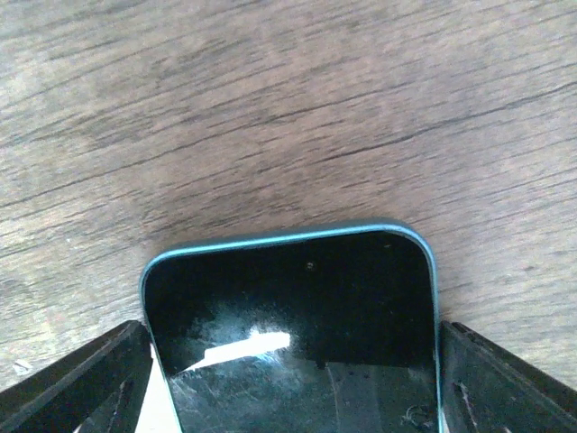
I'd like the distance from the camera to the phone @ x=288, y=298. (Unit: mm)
That's 87 millimeters.
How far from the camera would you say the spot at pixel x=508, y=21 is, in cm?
Its depth is about 7.6 centimeters.
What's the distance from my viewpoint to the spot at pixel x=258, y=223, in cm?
Roughly 9.0 centimeters.
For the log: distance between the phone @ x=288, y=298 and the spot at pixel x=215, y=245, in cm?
Roughly 2.2 centimeters in a straight line.
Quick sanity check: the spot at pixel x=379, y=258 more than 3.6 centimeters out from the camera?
yes
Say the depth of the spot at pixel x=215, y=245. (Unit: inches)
That's 3.4 inches.
